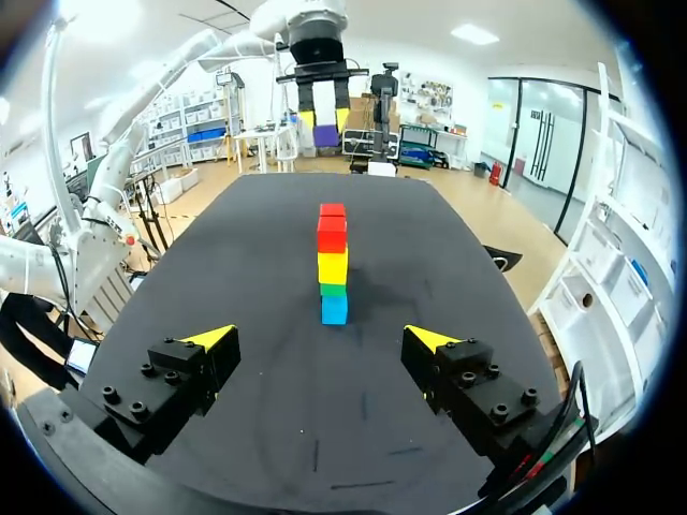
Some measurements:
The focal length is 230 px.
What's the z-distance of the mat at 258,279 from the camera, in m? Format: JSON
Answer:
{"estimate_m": 0.337}
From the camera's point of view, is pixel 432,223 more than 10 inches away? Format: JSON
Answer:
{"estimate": true}
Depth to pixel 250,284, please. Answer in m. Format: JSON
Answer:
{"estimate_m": 0.327}
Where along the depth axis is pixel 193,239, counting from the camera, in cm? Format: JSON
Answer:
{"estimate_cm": 42.3}
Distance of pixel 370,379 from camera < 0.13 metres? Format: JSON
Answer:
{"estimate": false}
